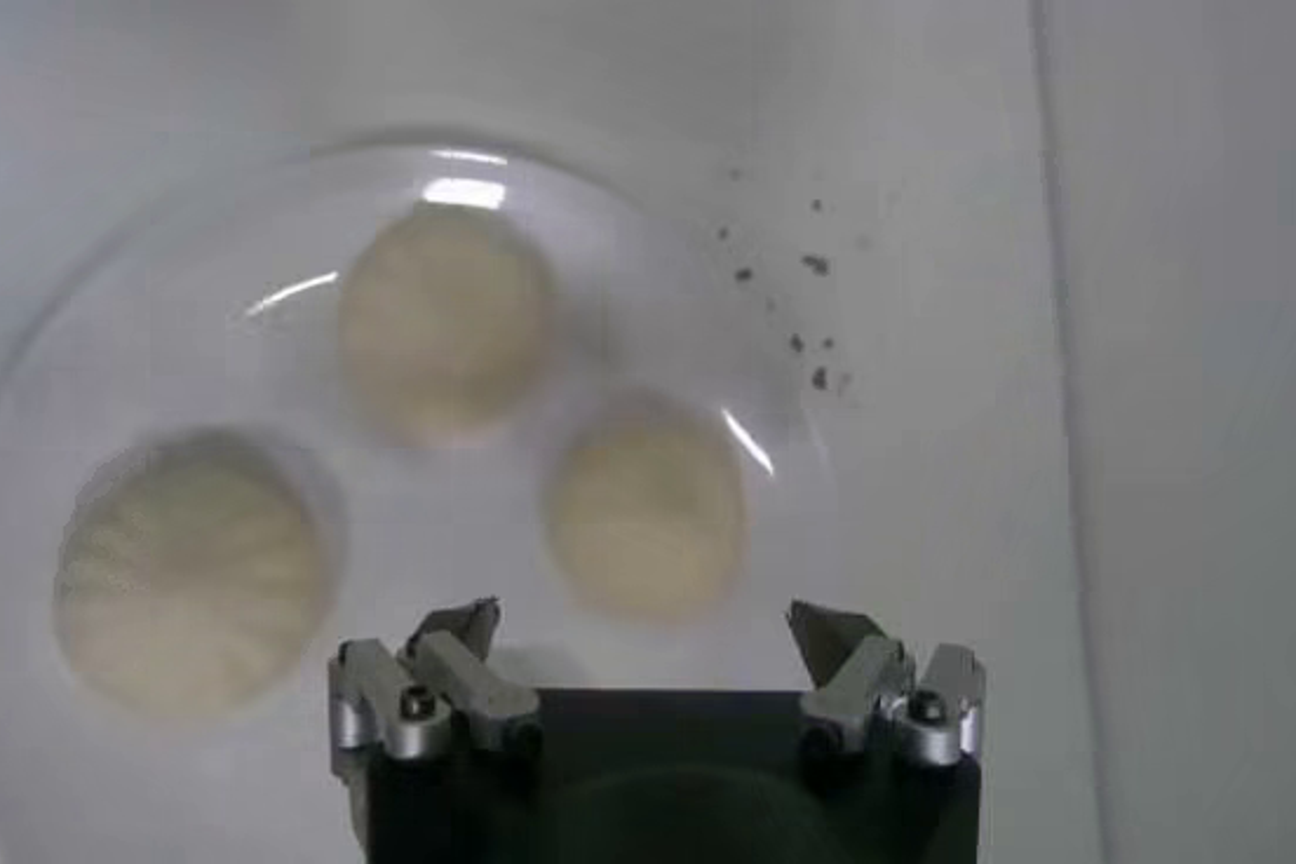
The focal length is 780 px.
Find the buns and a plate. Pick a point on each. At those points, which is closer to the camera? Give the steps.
Buns: at (649, 515), depth ≈ 32.5 cm
Plate: at (12, 473), depth ≈ 23.9 cm
Compare the depths: 23.9 < 32.5
Answer: plate
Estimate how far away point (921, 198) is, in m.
0.41
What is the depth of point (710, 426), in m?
0.34
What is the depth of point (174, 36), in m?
0.29
